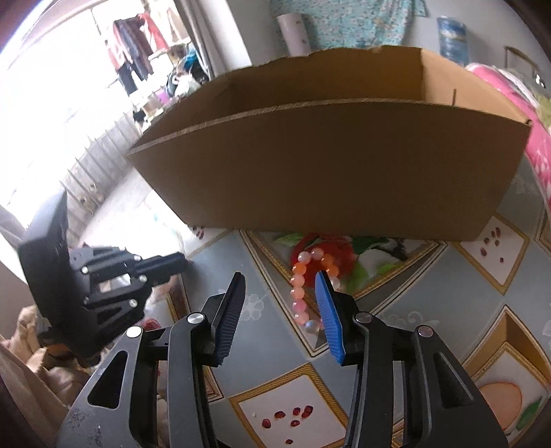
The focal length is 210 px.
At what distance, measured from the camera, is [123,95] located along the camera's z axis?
1.632 m

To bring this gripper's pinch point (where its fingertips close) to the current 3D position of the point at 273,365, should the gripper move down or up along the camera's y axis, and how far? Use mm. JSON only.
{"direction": "down", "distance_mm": 76}

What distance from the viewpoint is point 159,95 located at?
1349mm

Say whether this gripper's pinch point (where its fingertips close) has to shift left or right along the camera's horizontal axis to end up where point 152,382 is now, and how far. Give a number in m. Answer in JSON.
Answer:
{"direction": "left", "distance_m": 0.047}

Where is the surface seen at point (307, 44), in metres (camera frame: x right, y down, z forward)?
(0.238, -1.700, 1.447)

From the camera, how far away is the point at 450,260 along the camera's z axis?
0.148 meters

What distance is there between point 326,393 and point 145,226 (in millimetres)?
361

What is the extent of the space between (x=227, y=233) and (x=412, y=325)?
0.215 meters

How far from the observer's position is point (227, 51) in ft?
4.338

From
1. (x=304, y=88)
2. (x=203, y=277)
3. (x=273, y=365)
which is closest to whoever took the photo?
(x=273, y=365)

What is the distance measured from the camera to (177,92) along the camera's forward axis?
1310 millimetres

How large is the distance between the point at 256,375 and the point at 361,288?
0.114m

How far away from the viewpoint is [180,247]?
25.9cm

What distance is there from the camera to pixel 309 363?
0.467ft

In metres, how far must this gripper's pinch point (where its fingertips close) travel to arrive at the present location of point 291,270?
0.068

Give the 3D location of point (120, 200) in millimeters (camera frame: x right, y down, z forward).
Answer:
(-1595, -268, 1662)

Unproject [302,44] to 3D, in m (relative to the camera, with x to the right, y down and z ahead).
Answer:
(0.193, -1.675, 1.424)

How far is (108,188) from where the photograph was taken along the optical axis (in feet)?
6.433

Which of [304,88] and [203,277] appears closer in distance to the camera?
[203,277]

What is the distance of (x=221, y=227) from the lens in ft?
0.836

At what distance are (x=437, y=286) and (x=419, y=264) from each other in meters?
0.027

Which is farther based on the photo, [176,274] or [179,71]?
[179,71]

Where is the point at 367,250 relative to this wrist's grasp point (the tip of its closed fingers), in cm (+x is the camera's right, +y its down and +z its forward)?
(7.8, -1.6, 5.6)

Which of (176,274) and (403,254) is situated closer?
(403,254)

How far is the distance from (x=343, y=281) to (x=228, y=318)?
0.386 feet

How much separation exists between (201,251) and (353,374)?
0.682ft

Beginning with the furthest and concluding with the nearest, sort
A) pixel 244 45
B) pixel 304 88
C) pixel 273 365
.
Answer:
pixel 244 45 → pixel 304 88 → pixel 273 365
